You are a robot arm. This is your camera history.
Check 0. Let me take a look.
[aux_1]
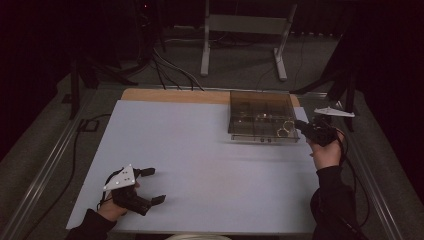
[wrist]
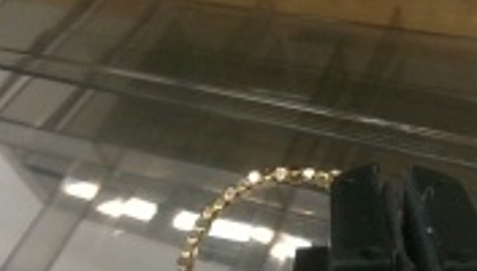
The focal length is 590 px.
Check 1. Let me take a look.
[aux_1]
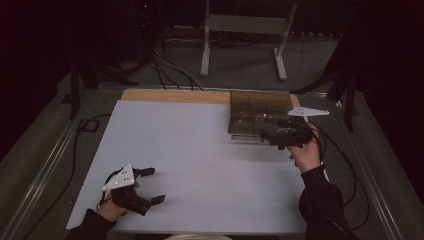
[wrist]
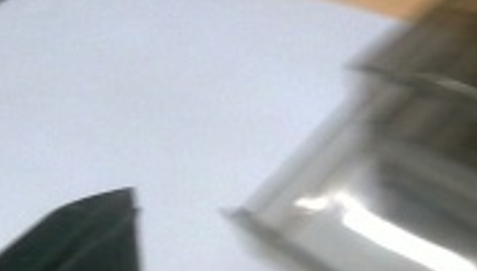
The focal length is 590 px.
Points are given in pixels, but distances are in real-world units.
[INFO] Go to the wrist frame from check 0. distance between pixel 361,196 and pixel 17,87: 0.197 m
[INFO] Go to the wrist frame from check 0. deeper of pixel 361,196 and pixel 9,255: pixel 9,255
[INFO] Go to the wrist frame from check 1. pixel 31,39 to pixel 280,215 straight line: 0.395 m
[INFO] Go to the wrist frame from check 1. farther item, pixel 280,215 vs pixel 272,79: pixel 272,79
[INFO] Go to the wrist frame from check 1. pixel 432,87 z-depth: 0.235 m
